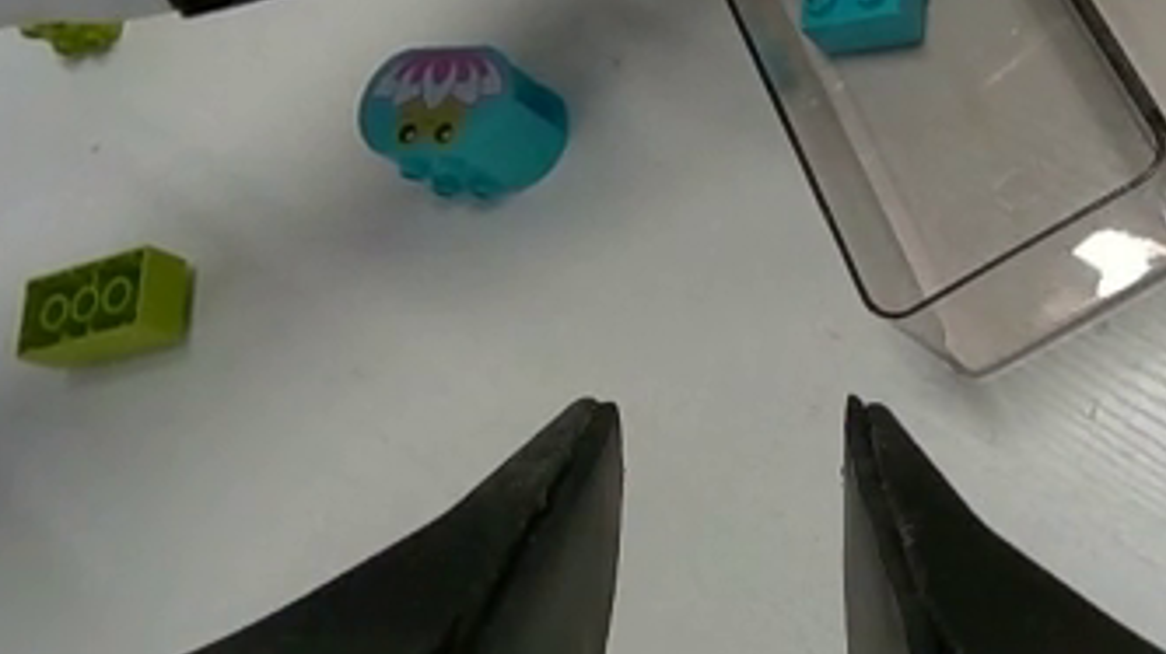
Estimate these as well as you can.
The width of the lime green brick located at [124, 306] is 3.7 cm.
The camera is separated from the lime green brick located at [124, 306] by 49.2 cm.
